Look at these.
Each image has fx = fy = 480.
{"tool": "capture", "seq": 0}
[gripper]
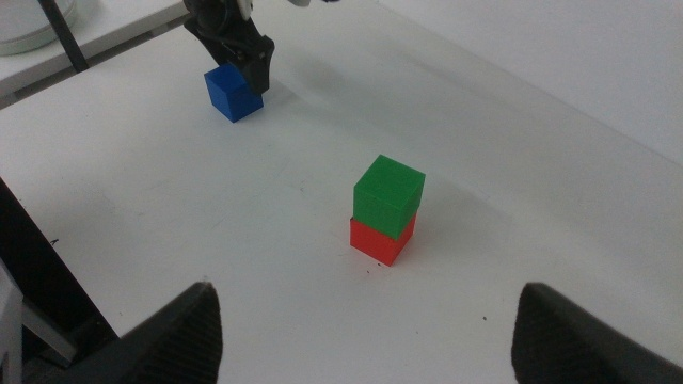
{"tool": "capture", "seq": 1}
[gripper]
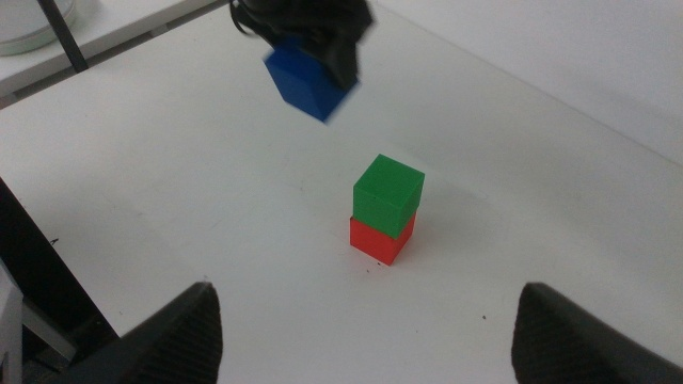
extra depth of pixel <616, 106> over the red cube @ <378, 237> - 14.1 centimeters.
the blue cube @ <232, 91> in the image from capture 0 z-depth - 60.0 centimeters.
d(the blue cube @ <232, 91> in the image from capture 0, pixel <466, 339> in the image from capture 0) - 39.3 centimeters.
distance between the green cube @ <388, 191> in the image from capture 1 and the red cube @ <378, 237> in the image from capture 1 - 6.0 centimeters.
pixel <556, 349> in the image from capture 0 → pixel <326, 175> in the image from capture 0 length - 49.2 centimeters.
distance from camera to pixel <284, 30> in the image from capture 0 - 77.6 centimeters.
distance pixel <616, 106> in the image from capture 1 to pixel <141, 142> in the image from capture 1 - 60.4 centimeters.
